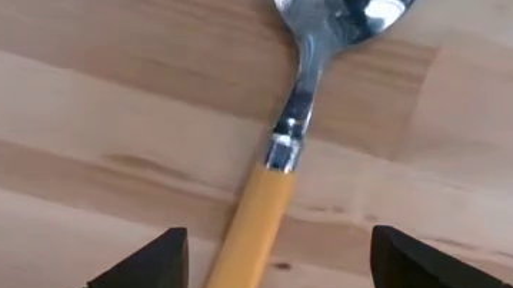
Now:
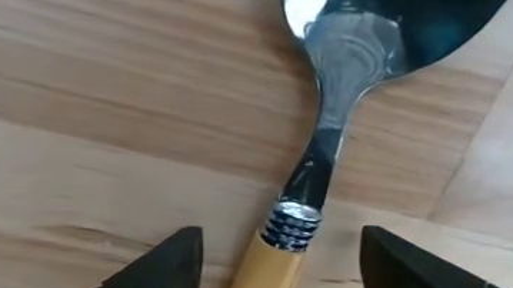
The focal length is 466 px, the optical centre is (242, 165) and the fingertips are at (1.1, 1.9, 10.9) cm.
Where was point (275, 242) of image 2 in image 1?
[271, 167]
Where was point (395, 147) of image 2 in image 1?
[358, 99]
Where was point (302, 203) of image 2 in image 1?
[289, 136]
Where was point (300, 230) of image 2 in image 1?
[289, 156]
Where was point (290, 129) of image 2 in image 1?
[278, 83]
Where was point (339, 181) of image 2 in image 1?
[317, 124]
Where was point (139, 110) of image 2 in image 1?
[174, 68]
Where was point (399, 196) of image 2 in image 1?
[365, 138]
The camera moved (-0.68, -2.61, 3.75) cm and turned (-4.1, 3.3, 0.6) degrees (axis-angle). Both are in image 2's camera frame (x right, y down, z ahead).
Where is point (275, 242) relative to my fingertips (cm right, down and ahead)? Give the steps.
In image 1: (271, 167)
Lens distortion: small
Without the rotation = (271, 167) rotated by (4.1, -3.3, -0.6) degrees = (244, 133)
Disparity in y = 133 - 242 = -109 px
Pixels from centre = 133 - 165 = -32 px
Depth = (focal length * move down - pixels from centre * move ahead) / disparity = (466 * (-2.61) - (-32) * 3.75) / (-109) = (-1216.26 - (-120)) / (-109) = -1096.26 / (-109) = 10.1 cm
Right of the camera = (x - centre x) * depth / focal length = (275 - 242) * 10.1 / 466 = 0.7 cm
Down from the camera = (y - centre y) * depth / focal length = (242 - 165) * 10.1 / 466 = 1.7 cm
Offset = (right, down, depth) - fingertips = (0.7, 1.7, 10.1) - (1.1, 1.9, 10.9) = (-0.4, -0.2, -0.8) cm
Between the fingers? yes
